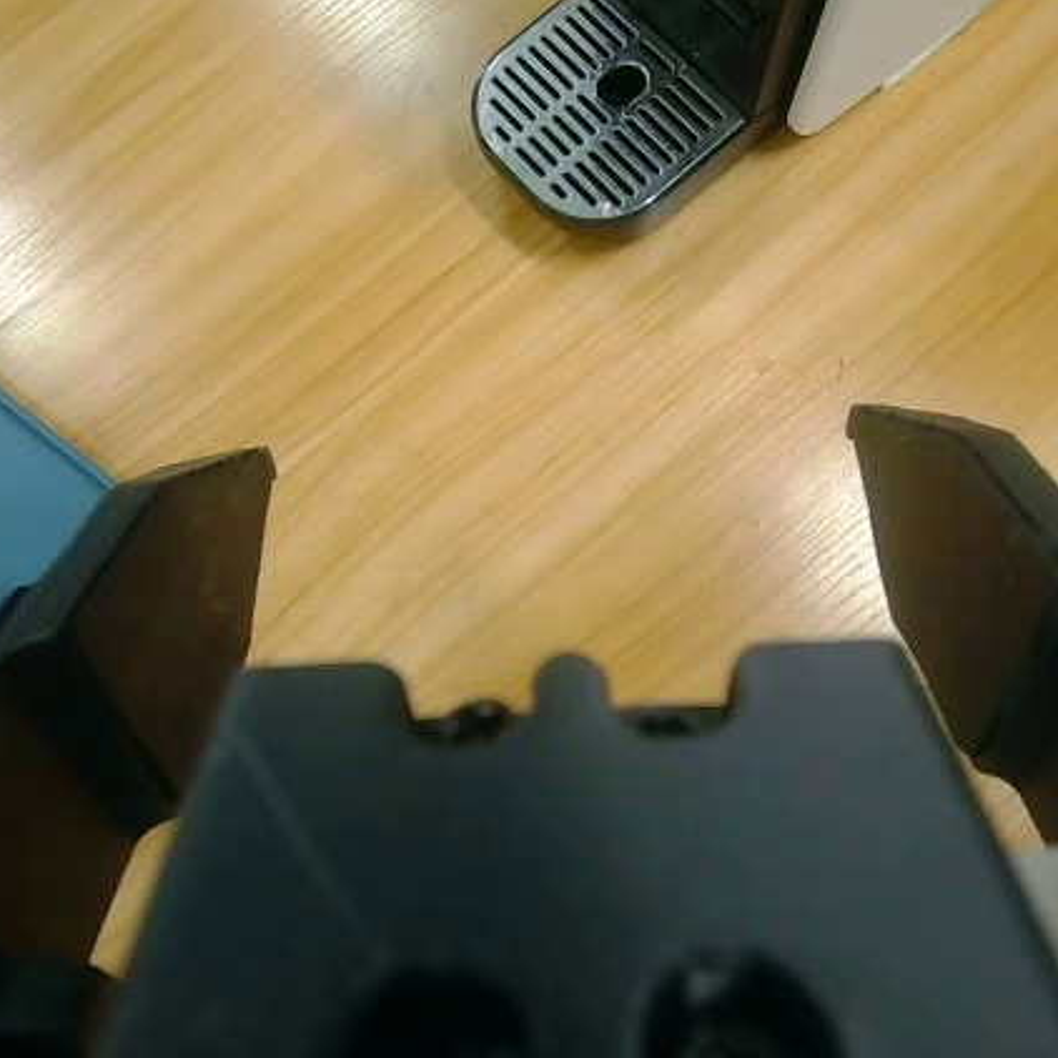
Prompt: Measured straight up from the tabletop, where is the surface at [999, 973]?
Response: 21.6 centimeters

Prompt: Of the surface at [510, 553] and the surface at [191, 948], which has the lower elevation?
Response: The surface at [510, 553]

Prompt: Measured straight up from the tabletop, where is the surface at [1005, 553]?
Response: 17.6 centimeters

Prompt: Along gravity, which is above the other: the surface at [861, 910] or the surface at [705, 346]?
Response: The surface at [861, 910]

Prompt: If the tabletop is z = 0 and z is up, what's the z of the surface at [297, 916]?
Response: 21.4 centimeters

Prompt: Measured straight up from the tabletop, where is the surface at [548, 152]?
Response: 2.5 centimeters

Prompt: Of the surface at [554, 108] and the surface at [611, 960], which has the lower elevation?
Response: The surface at [554, 108]

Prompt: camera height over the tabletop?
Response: 26.0 centimeters

